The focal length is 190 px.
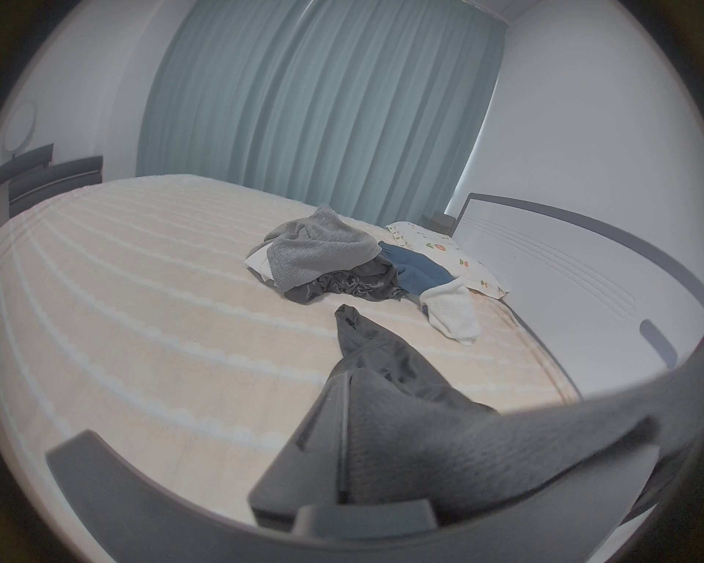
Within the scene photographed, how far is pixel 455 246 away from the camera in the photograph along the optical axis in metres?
1.004

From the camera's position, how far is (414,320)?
379mm

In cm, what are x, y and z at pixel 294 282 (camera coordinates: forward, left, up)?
(28.9, 8.7, -0.3)

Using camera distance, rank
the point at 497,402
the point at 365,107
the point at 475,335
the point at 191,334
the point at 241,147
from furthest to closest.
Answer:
the point at 241,147, the point at 365,107, the point at 475,335, the point at 497,402, the point at 191,334

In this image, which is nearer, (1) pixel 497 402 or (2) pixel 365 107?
(1) pixel 497 402

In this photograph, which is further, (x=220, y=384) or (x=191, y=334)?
(x=191, y=334)

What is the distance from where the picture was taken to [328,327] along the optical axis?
0.281 metres

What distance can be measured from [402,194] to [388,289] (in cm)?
128.6

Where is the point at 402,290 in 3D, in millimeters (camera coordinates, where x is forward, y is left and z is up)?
(433, -120, -22)

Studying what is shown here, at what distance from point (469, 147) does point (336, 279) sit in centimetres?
164.8

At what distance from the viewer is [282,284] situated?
0.935 feet

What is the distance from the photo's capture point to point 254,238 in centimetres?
45.8

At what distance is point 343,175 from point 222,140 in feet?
3.671

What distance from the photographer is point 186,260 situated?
280 mm

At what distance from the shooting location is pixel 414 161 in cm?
129.0

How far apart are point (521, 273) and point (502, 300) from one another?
132mm

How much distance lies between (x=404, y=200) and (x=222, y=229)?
4.567ft

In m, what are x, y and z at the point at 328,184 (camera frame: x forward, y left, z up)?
(1.378, 0.174, 0.751)

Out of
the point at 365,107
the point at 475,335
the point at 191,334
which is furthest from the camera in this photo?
the point at 365,107

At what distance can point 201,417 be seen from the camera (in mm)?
118

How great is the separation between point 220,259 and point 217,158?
1.660m

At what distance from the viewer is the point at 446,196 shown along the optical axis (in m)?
1.403

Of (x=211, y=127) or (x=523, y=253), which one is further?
(x=211, y=127)
